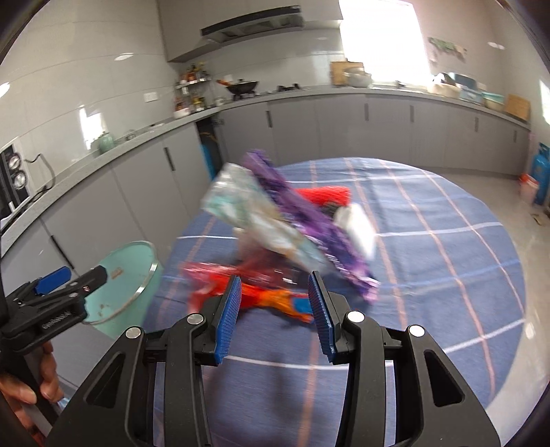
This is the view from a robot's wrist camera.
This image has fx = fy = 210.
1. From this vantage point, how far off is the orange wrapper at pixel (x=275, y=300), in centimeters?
20.2 cm
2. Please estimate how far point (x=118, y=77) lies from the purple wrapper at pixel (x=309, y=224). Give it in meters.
1.862 m
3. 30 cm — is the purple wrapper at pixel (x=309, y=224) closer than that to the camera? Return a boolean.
true
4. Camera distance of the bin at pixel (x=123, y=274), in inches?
16.1 in
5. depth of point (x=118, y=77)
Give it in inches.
39.6 in
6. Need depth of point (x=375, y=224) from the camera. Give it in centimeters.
29.9 cm
